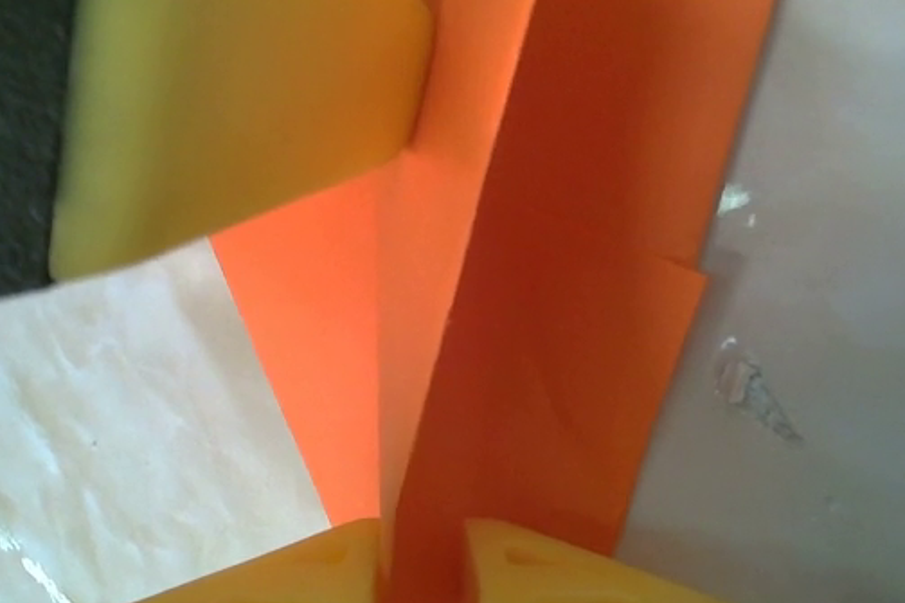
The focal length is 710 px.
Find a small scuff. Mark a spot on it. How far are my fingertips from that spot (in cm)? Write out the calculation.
Where the fingertips would meet: pixel (430, 552), depth ≈ 9.3 cm
Small scuff: pixel (742, 386), depth ≈ 8.0 cm
Forward = object depth − fingertip depth = 8.0 − 9.3 = -1.3 cm
Right of the fingertips ≈ 3.5 cm
Down from the fingertips ≈ -2.4 cm
Straight-line distance = √(forward² + right² + down²) = √((-1.3)² + 3.5² + (-2.4)²) = 4.4 cm
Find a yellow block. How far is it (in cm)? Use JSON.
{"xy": [250, 47], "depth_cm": 5.1}
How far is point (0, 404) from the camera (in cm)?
15.9
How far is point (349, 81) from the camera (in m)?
0.067
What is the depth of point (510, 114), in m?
0.085
